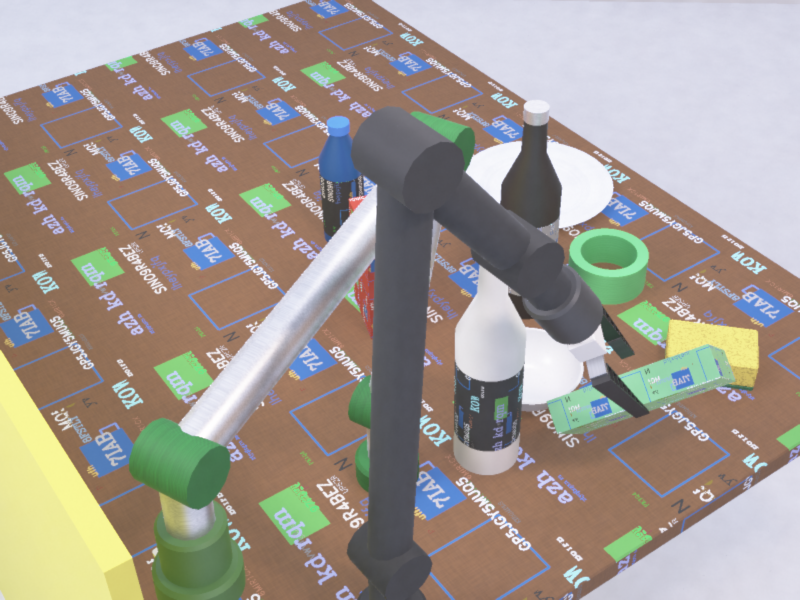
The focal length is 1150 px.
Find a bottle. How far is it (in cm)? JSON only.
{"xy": [488, 380], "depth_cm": 122.1}
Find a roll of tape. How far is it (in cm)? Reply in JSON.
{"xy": [612, 253], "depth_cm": 159.7}
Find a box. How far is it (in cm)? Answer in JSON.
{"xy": [646, 388], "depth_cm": 119.3}
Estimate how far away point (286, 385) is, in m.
1.437
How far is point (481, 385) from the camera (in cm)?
122.8
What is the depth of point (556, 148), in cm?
180.8
